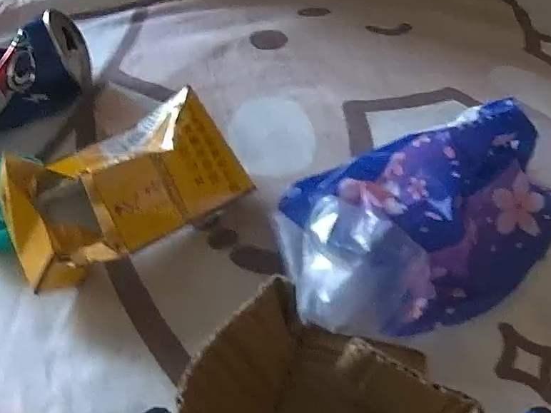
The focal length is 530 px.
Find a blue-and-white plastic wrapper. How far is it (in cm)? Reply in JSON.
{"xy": [411, 238], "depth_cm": 17.1}
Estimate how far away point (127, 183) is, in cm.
18.2
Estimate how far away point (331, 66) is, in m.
0.29
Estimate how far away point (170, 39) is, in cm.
31.0
